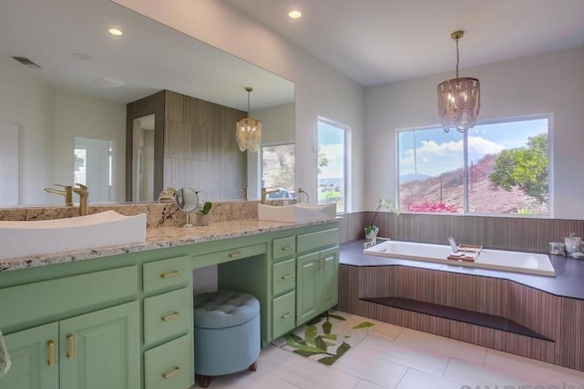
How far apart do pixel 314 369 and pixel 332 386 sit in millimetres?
193

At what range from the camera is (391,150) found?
4404mm

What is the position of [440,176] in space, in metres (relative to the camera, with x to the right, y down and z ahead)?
(1.93, -0.23, 4.13)

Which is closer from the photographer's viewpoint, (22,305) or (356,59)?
(22,305)

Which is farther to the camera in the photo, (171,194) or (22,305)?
(171,194)

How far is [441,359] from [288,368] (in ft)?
3.42

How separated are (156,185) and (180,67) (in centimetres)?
87

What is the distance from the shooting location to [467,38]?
10.1 ft

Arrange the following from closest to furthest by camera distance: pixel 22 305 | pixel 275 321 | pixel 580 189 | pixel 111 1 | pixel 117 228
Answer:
pixel 22 305 < pixel 117 228 < pixel 111 1 < pixel 275 321 < pixel 580 189

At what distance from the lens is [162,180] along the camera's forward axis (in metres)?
2.19

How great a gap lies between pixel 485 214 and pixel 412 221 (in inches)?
33.0

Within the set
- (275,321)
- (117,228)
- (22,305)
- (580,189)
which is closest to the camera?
(22,305)

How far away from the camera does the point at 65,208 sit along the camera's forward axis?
68.4 inches

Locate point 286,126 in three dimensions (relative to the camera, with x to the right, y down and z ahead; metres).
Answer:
(-0.06, -0.66, 3.10)

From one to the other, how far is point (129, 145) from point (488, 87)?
3.87 meters

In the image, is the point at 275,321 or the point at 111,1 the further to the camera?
the point at 275,321

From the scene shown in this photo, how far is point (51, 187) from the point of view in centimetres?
171

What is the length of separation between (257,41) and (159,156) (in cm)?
137

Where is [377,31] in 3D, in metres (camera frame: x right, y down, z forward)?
(0.80, -1.52, 2.97)

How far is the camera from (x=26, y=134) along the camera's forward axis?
1.60m

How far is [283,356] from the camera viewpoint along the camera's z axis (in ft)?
7.19

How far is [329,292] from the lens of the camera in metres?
2.81

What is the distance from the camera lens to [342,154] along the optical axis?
4.29 m
